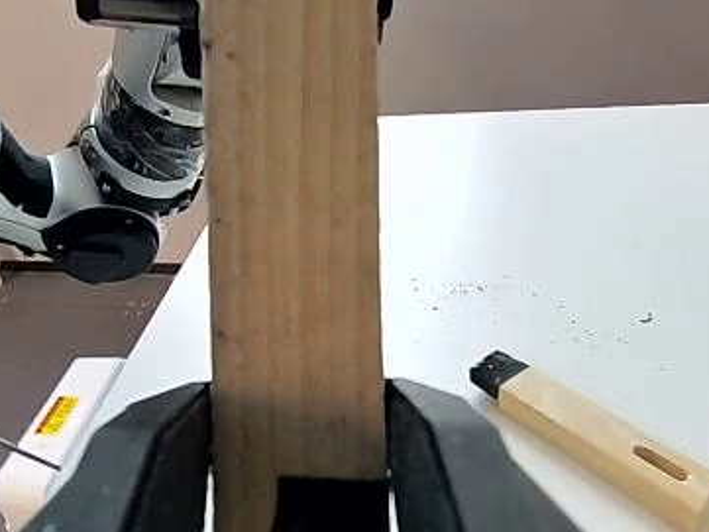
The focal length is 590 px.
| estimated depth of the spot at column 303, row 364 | 9.6 cm |
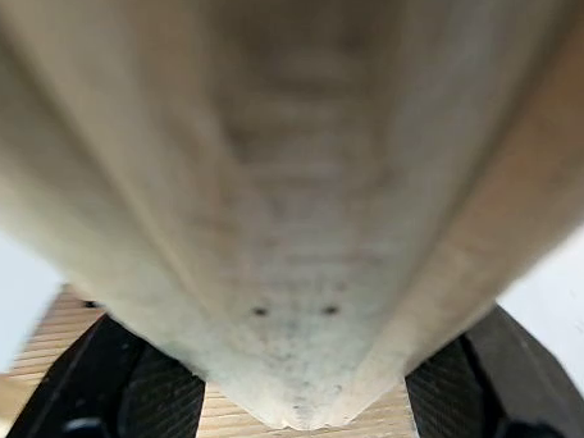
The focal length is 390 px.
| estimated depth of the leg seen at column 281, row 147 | 3.6 cm |
